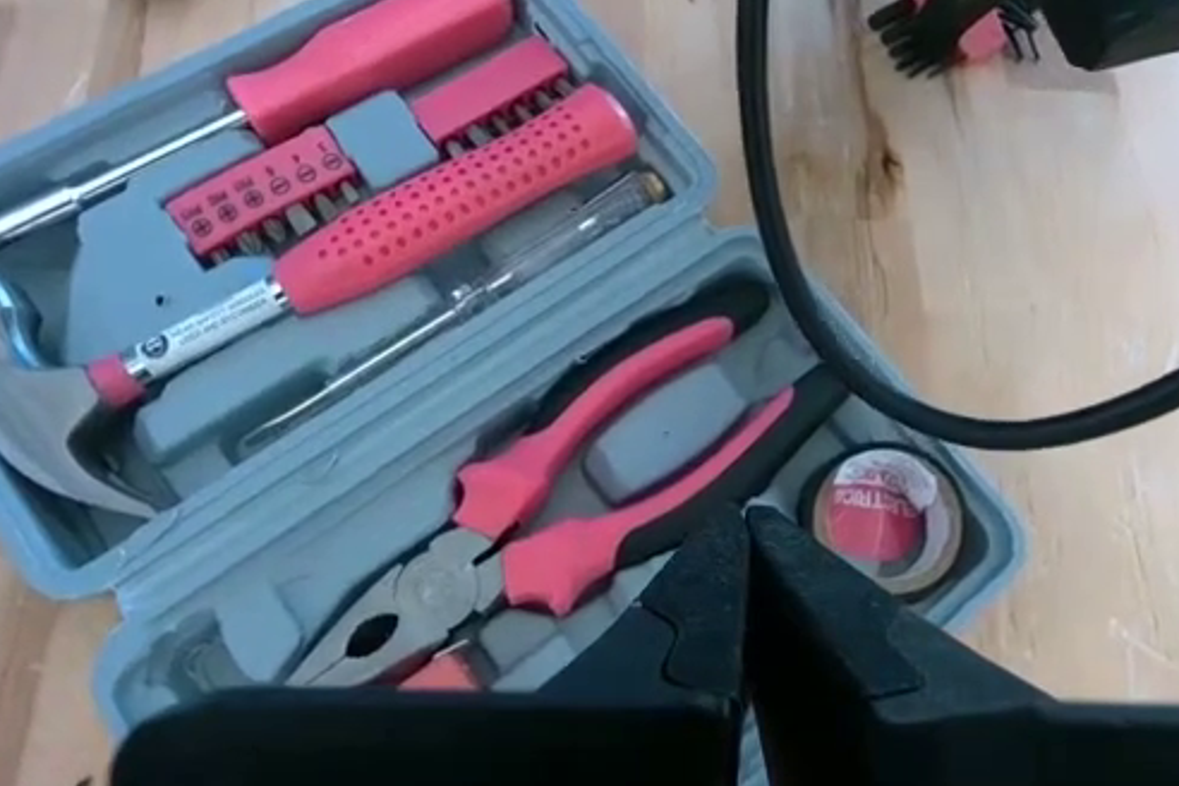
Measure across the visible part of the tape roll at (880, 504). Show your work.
Real size: about 4.1 cm
Edge pixels: (827, 466), (958, 558)
Size in pixels = sqrt((958 - 827)^2 + (558 - 466)^2) = 160 px
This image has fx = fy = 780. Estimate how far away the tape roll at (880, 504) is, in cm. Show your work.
Depth = focal length * real size / size in pixels = 780 * 4.1 / 160 = 20.0 cm
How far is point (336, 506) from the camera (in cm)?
19.1
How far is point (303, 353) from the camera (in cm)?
20.4
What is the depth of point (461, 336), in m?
0.205
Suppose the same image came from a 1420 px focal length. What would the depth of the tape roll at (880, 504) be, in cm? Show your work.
Depth = focal length * real size / size in pixels = 1420 * 4.1 / 160 = 36.4 cm
